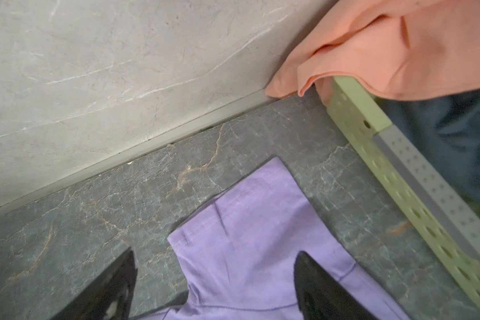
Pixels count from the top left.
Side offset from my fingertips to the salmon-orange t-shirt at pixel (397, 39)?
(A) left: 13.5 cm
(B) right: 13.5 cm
(B) right: 13.5 cm
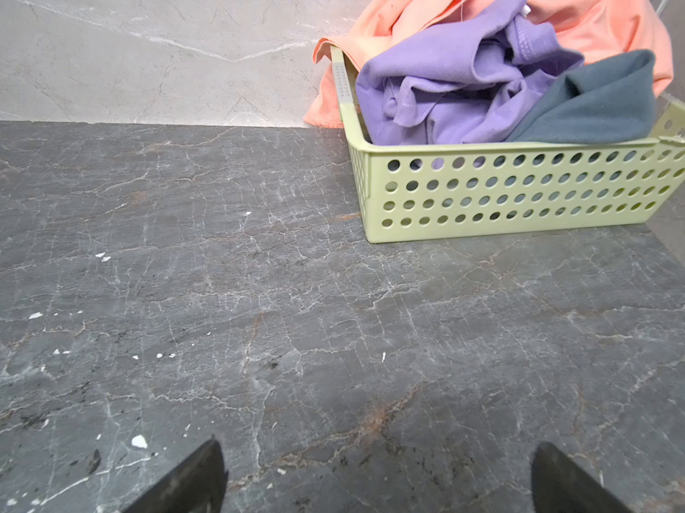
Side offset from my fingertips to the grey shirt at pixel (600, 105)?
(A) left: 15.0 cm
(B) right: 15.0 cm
(B) right: 15.0 cm
